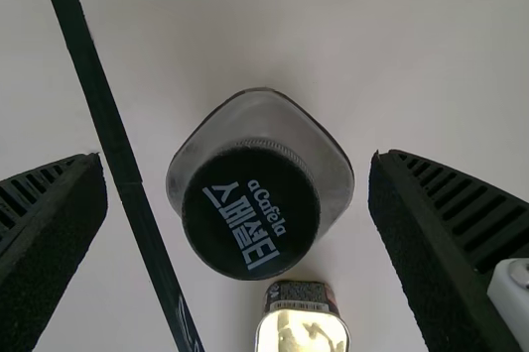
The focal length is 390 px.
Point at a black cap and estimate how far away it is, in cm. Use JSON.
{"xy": [250, 212], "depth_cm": 10.8}
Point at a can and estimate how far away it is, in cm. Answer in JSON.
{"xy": [301, 333], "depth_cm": 23.3}
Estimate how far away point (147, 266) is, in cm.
28.2
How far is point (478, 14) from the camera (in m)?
0.262
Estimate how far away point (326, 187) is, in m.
0.136
